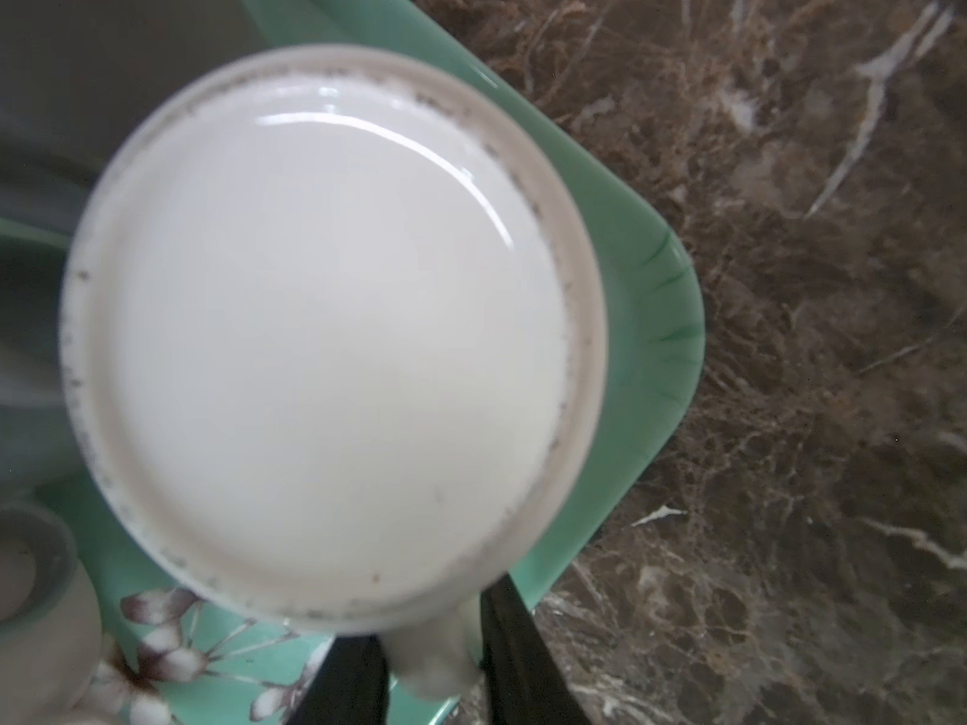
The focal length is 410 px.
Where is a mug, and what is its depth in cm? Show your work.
Location: (335, 315)
Opposite edges: (80, 225), (586, 454)
Span in pixels = √((586 - 80)² + (454 - 225)²) = 555 px
Physical span ≈ 7.5 cm
Distance = focal length · physical span / span in pixels = 410 · 7.5 / 555 = 5.5 cm
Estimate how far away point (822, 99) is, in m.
0.130
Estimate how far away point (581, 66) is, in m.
0.133
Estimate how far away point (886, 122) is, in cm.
13.0
